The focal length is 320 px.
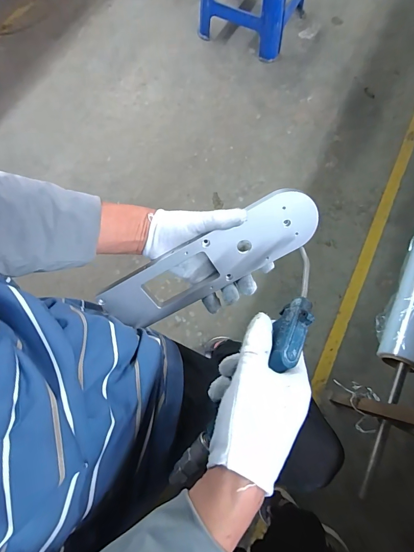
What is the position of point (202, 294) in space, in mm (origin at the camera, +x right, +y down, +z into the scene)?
(-5, 25, 439)

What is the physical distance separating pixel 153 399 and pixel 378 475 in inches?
29.88

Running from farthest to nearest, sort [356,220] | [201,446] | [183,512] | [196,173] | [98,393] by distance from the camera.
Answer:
[196,173], [356,220], [98,393], [201,446], [183,512]

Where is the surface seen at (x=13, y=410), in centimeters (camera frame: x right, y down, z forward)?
(-15.1, 10.5, 25.7)

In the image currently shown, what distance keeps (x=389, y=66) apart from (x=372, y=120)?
22.0 cm

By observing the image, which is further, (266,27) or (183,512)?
(266,27)

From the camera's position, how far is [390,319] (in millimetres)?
754

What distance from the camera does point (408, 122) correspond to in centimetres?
103.6

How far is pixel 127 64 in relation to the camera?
123.3 centimetres

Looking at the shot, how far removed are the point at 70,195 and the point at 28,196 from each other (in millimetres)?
43

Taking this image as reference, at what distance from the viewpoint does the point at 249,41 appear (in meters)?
1.193

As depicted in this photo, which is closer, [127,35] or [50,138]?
[50,138]

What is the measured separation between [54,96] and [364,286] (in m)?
1.273

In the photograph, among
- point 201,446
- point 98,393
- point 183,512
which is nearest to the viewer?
point 183,512

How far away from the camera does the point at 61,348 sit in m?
0.310

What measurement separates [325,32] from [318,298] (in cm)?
101.8

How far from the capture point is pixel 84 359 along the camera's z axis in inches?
13.57

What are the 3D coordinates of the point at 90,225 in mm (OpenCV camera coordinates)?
(-133, -58, 371)

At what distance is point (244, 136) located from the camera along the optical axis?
1106 millimetres

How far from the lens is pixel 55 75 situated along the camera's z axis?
1.210 meters

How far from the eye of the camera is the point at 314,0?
3.856 feet

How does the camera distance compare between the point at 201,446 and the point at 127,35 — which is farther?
the point at 127,35

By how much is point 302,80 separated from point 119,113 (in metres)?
0.684
